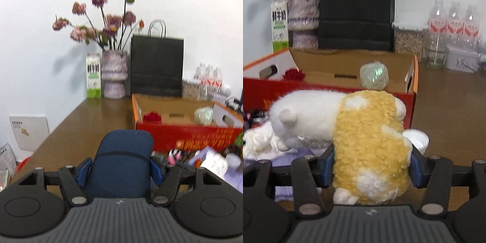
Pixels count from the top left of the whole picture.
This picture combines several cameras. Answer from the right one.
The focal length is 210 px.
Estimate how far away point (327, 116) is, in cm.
14.4
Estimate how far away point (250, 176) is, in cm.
7.5
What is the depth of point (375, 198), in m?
0.103
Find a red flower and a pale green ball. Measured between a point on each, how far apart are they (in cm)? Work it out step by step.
Red flower: pixel (293, 74), depth ≈ 44.4 cm
Pale green ball: pixel (374, 75), depth ≈ 41.2 cm
Difference in the image plane ≈ 18.0 cm
Depth difference = 44.4 − 41.2 = 3.2 cm
Straight-line distance = √(difference in the image plane² + depth difference²) = √(18.0² + 3.2²) = 18.3 cm
